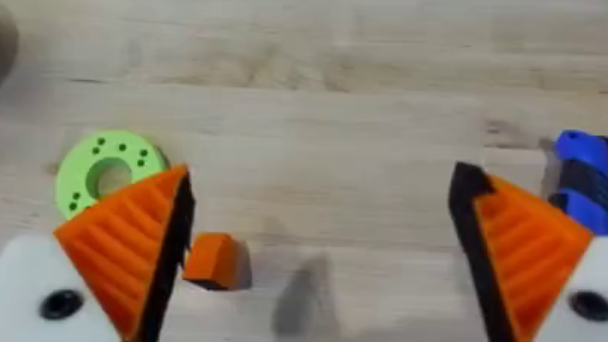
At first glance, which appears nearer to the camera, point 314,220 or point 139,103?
point 314,220

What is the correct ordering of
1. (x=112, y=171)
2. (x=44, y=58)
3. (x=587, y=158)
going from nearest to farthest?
(x=587, y=158) < (x=112, y=171) < (x=44, y=58)

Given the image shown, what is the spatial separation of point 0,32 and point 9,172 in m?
0.141

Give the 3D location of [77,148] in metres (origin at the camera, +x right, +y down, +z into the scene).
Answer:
(-0.187, -0.019, 0.459)

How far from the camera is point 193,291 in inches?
17.29

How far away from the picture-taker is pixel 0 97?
497mm

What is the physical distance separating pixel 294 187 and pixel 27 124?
0.243 metres

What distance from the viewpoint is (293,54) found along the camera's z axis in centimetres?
49.7

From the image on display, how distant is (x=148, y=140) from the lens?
1.567ft

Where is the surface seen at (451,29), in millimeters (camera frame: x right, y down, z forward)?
(135, -130, 498)

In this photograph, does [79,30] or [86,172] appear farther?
[79,30]

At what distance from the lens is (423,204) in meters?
0.452

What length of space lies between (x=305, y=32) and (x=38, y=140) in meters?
0.254

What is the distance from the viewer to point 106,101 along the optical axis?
1.610ft

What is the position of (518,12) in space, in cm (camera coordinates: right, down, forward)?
(19.7, -14.6, 50.0)

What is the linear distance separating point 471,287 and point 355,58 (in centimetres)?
21.9

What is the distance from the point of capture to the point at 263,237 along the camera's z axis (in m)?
0.450

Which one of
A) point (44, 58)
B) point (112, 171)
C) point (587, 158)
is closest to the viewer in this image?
point (587, 158)

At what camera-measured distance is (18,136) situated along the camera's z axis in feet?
1.591

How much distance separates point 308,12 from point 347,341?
0.292 meters

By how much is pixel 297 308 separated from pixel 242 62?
0.221 metres

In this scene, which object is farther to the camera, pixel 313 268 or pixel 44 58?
pixel 44 58

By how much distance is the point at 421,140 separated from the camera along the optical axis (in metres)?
0.468
